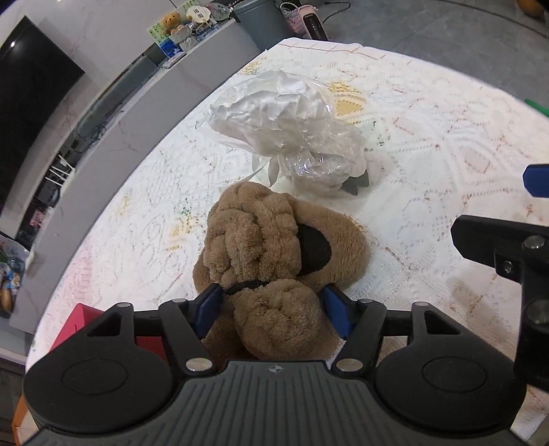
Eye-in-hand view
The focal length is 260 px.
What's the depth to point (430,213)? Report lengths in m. 0.14 meters
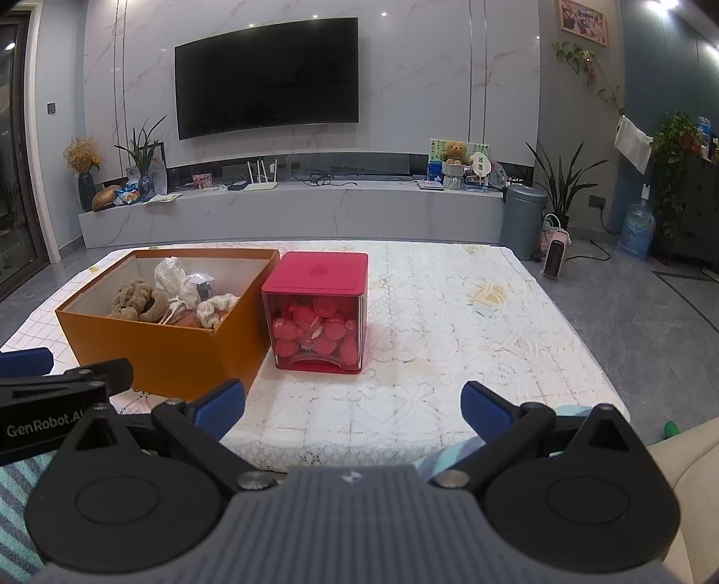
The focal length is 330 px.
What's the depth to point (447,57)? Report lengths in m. 1.55 meters
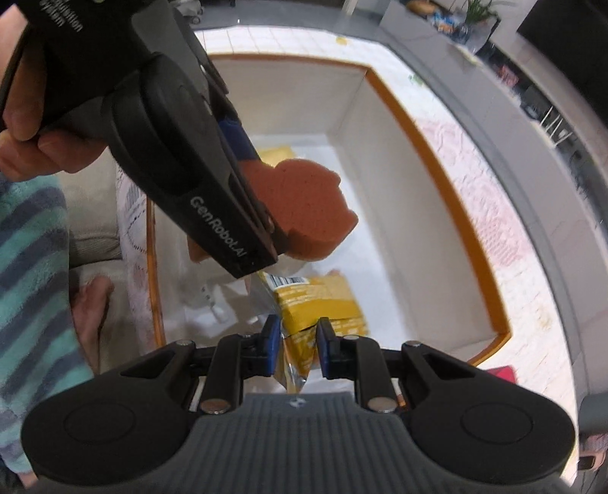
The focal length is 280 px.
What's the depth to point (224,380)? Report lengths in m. 0.07 meters
